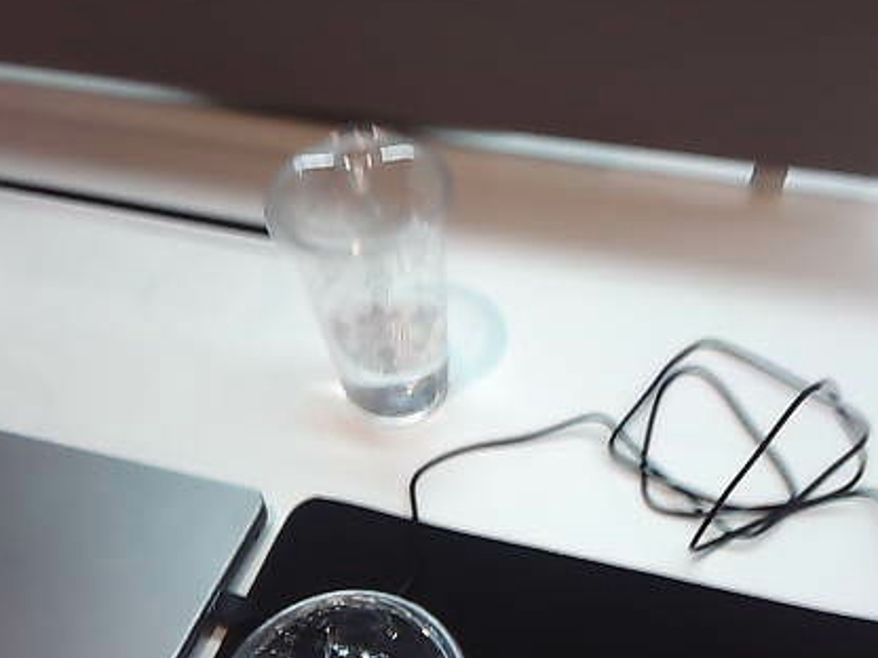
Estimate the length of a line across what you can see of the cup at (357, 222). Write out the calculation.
True span ~ 15.4 cm
Opposite edges: (354, 400), (360, 126)
Span in pixels = sqrt((360 - 354)**2 + (400 - 126)**2) = 274 px
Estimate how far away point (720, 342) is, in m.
0.60
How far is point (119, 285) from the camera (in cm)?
67.9
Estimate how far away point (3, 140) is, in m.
0.81
